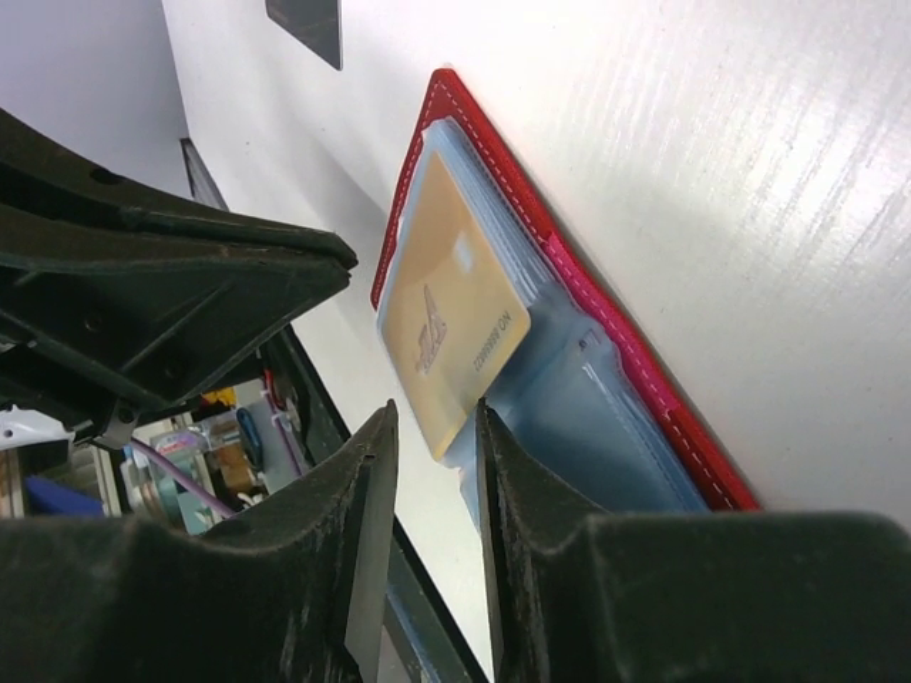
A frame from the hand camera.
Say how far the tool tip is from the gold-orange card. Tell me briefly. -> 3cm, roughly.
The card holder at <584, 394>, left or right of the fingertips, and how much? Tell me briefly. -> For the card holder at <584, 394>: 3cm right.
